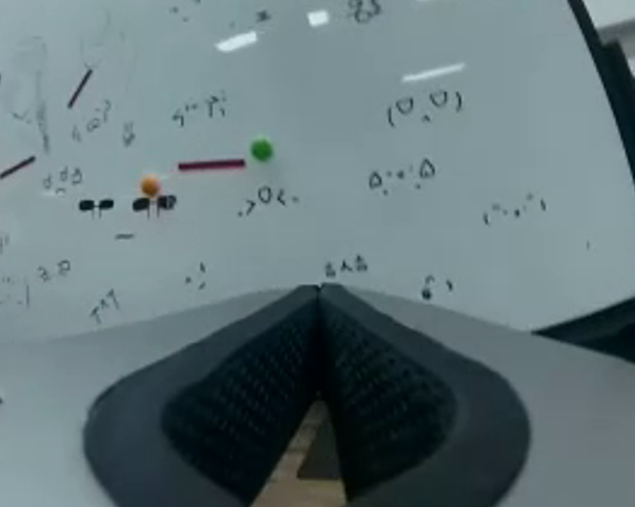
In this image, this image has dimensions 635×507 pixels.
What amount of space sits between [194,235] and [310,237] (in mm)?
177

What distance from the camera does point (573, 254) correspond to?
0.42 meters

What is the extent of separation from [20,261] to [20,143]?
250 millimetres

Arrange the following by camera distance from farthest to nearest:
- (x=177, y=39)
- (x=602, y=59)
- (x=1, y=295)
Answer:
1. (x=1, y=295)
2. (x=177, y=39)
3. (x=602, y=59)

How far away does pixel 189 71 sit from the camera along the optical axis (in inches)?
19.38

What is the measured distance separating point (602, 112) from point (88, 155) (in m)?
0.80

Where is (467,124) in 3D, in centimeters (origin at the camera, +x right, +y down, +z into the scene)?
(18.9, -15.0, 41.5)

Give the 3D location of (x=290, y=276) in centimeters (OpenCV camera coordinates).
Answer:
(-3.5, 3.1, 50.7)

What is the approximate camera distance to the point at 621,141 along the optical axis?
0.37m

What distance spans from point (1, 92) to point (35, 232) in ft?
1.16

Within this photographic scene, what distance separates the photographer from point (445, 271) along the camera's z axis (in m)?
0.46

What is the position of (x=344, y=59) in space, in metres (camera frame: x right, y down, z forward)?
(0.036, -0.253, 0.433)

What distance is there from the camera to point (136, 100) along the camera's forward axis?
0.53m

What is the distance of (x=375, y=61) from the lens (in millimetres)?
424

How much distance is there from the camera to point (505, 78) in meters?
0.39

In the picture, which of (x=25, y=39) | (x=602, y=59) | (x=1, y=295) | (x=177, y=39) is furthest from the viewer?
(x=1, y=295)

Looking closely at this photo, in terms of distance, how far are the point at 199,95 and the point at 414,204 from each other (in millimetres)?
348

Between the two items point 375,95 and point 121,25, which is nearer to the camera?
point 375,95

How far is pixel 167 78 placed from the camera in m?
0.51

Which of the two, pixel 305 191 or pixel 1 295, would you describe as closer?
pixel 305 191

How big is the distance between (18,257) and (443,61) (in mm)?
890

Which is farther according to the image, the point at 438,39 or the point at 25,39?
the point at 25,39

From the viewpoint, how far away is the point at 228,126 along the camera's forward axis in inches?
19.35
